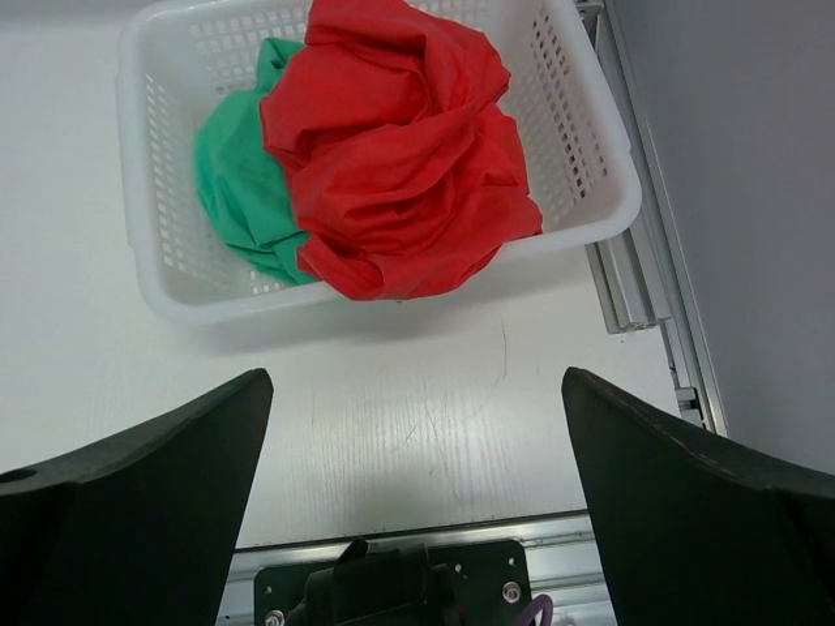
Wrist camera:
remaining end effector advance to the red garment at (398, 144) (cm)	20
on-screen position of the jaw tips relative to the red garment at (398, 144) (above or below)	below
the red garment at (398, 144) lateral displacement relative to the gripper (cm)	1 left
